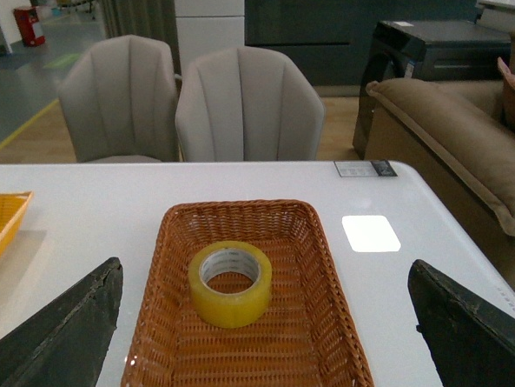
### Is the brown basket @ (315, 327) positioned to the left or right of the gripper in this frame?
right

### How far forward until the jaws are level with the brown basket?
8.5 in

